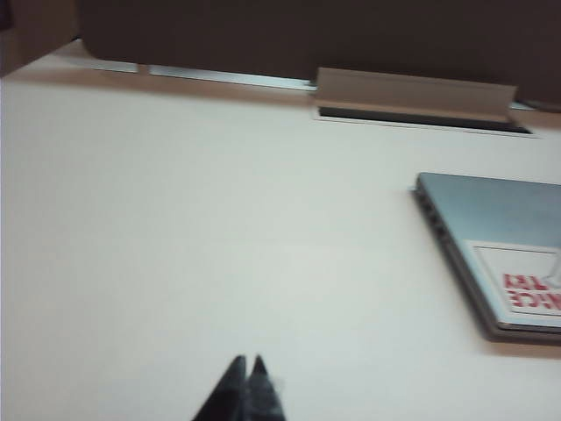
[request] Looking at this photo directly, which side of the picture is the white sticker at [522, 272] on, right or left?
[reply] right
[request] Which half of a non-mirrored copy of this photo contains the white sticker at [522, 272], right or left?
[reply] right
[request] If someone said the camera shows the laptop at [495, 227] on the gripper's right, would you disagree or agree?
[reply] agree
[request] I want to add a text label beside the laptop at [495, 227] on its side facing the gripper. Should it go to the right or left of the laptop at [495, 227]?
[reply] left
